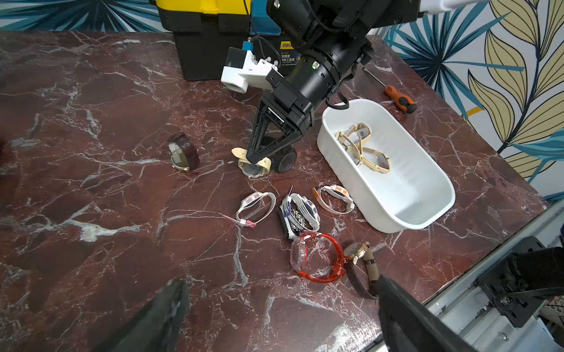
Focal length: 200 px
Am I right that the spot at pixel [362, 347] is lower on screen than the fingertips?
Yes.
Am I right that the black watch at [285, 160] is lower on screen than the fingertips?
No.
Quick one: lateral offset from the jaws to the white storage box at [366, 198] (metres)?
Right 0.14 m.
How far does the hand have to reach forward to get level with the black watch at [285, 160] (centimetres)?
25 cm.
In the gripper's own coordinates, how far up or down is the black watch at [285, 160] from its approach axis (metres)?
Down 0.04 m.
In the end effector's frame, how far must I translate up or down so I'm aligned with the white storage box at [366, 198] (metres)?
Down 0.09 m.
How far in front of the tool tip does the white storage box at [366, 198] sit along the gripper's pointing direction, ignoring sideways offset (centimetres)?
20 cm.
